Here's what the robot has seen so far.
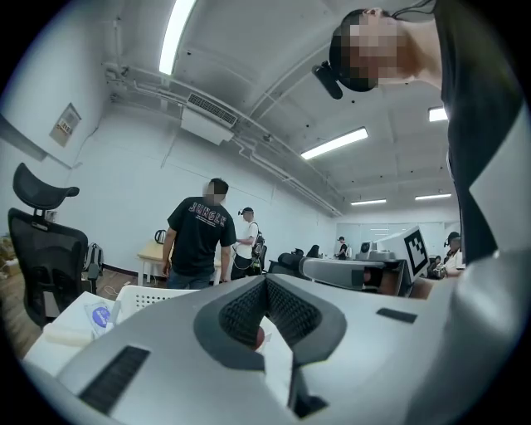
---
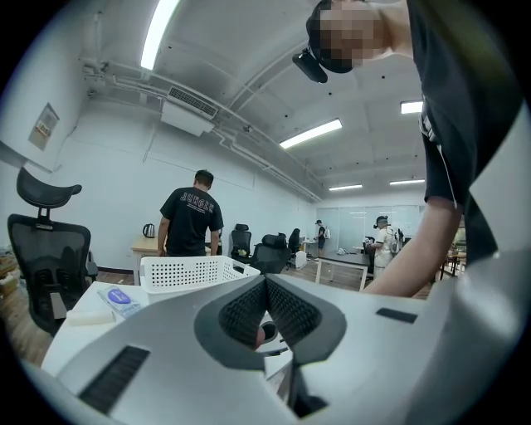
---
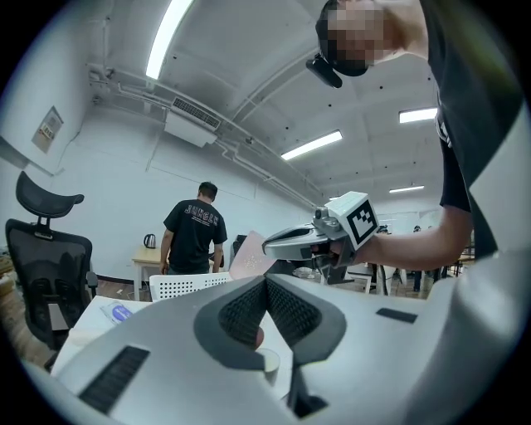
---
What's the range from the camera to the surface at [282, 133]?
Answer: 2.9 m.
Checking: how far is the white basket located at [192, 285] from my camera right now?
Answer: The camera is 0.4 m from the white basket located at [192, 285].
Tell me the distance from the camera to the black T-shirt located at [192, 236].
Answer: About 0.9 m.
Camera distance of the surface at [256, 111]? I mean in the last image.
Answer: Estimated at 2.3 m.
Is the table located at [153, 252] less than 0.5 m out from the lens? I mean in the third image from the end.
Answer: No
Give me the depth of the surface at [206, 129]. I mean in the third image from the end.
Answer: I'd estimate 2.0 m.
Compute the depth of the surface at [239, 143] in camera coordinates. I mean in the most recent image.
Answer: 2.6 m or so.
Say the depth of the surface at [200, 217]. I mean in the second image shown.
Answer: Around 1.0 m.
